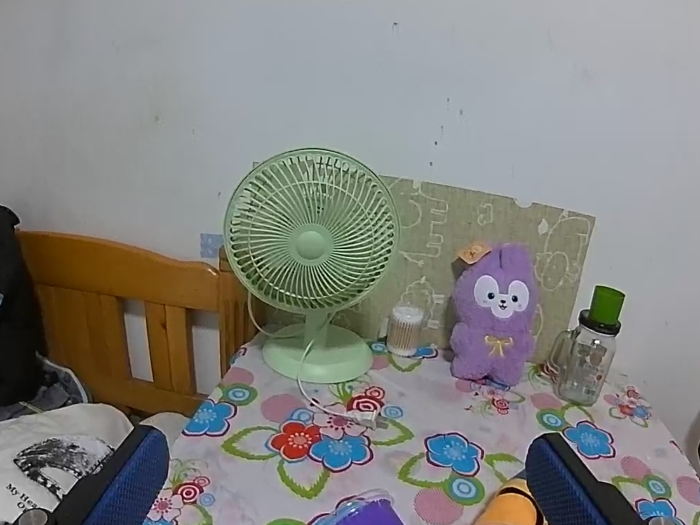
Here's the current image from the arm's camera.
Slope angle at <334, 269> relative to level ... 79 degrees
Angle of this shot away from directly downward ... 74 degrees
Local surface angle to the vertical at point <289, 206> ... 7 degrees
